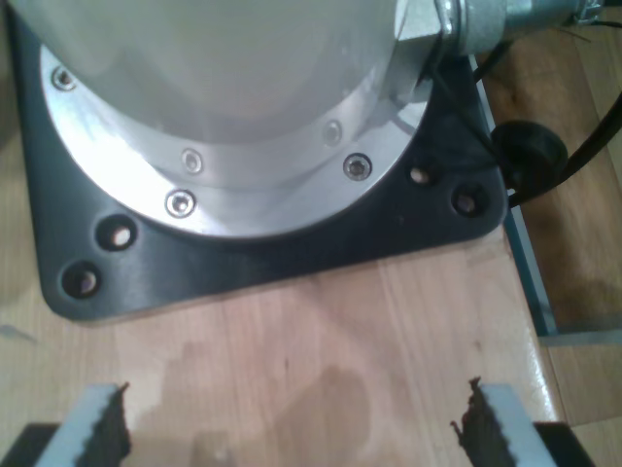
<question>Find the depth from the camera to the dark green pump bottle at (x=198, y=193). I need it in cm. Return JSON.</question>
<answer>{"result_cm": null}</answer>
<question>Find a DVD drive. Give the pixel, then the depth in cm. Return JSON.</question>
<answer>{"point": null, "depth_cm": null}</answer>
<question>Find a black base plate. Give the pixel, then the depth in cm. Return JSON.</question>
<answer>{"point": [293, 253], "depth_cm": 18.2}</answer>
